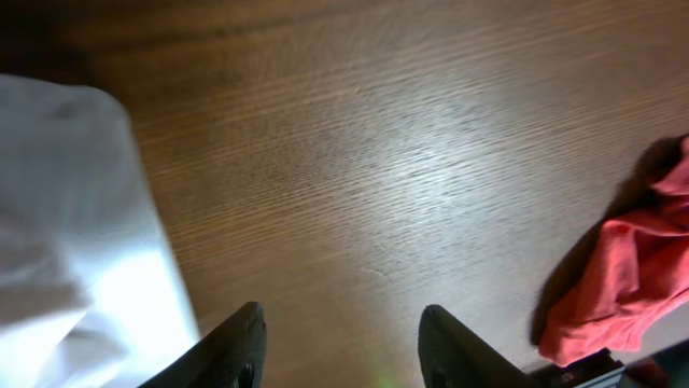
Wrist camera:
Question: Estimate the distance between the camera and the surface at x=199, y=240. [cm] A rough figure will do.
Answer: 15 centimetres.

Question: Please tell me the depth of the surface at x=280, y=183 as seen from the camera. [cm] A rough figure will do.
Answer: 14 centimetres.

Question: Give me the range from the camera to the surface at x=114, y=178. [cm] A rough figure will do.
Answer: 12 centimetres.

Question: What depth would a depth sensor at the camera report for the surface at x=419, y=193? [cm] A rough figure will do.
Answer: 16 centimetres.

